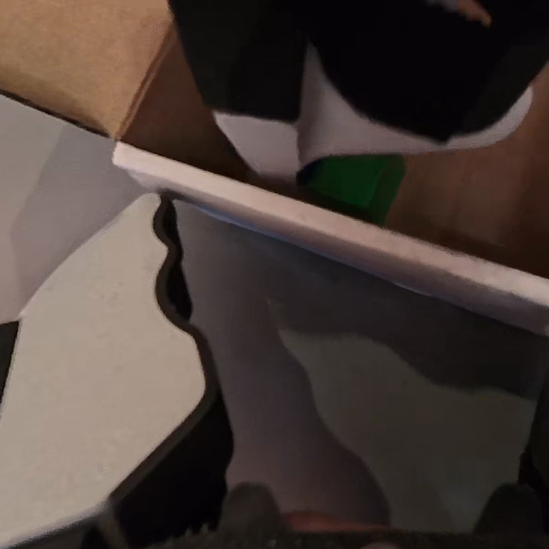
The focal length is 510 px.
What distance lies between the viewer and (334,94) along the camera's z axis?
0.287 ft

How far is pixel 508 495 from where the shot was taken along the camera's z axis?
0.186 feet

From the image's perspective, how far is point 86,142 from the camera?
0.199 meters

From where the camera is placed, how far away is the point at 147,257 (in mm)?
105

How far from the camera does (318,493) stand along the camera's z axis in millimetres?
146

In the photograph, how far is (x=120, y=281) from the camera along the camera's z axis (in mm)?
101

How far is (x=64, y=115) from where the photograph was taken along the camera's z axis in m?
0.128

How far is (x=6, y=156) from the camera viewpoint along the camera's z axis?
0.212m

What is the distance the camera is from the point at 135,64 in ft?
0.412
